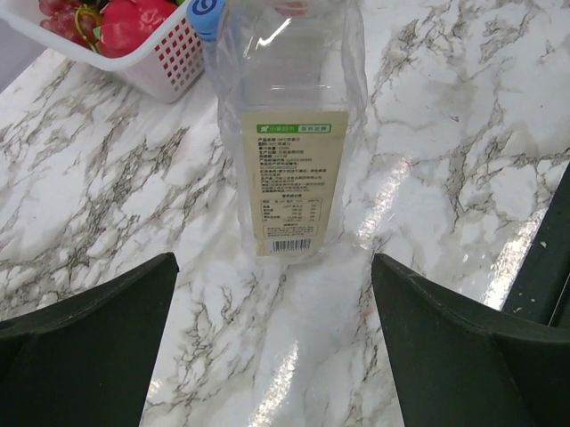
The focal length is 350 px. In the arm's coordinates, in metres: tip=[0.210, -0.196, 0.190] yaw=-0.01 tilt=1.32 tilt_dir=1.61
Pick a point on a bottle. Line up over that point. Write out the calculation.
Bottle: pixel (281, 77)
Going straight down, the gripper lands at: (320, 323)
Offset right in the picture ≈ 0.008 m (measured parallel to the ground, though from here the point appears left of the landing spot)
Offset up in the picture ≈ 0.087 m
Picture right, in the arm's axes = (cos(yaw), sin(yaw)) = (cos(-0.01), sin(-0.01)) = (1.000, -0.010)
Picture up, in the arm's axes = (-sin(yaw), cos(yaw)) = (0.010, 1.000)
Move = offset right * picture right + offset up * picture up = 0.008 * (1.000, -0.010) + 0.087 * (0.010, 1.000) = (0.009, 0.087) m
New position = tip + move = (0.210, -0.196) + (0.009, 0.087) = (0.219, -0.109) m
Length of the move = sqrt(0.009^2 + 0.087^2) = 0.087 m
Lined up to begin with (within 0.02 m)? 0.087 >= 0.02, so no
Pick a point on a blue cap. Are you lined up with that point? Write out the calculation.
Blue cap: pixel (207, 18)
Going straight down, the gripper lands at: (320, 323)
Offset right in the picture ≈ -0.052 m
Offset up in the picture ≈ 0.184 m
Picture right, in the arm's axes = (cos(yaw), sin(yaw)) = (cos(-0.01), sin(-0.01)) = (1.000, -0.010)
Picture up, in the arm's axes = (-sin(yaw), cos(yaw)) = (0.010, 1.000)
Move = offset right * picture right + offset up * picture up = -0.052 * (1.000, -0.010) + 0.184 * (0.010, 1.000) = (-0.050, 0.185) m
New position = tip + move = (0.210, -0.196) + (-0.050, 0.185) = (0.160, -0.011) m
Length of the move = sqrt((-0.050)^2 + 0.185^2) = 0.192 m
Lined up (within 0.02 m)? 0.192 >= 0.02, so no
